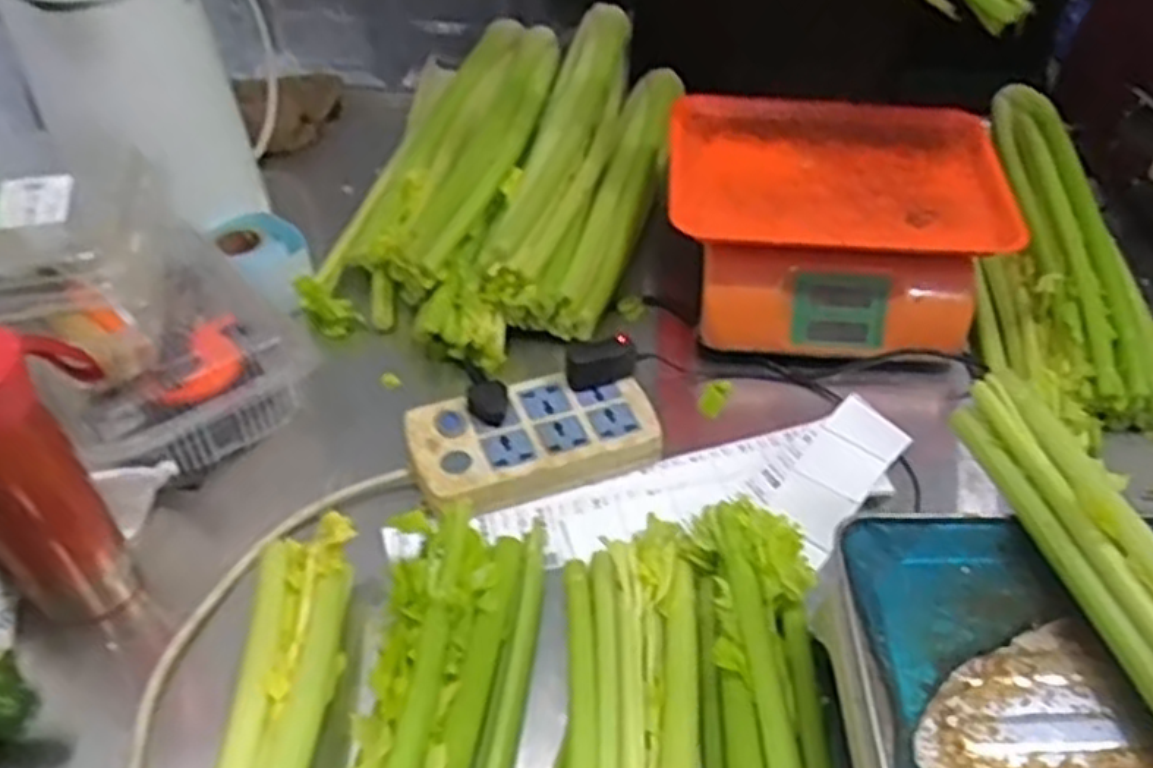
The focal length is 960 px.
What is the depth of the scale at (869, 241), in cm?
90.5
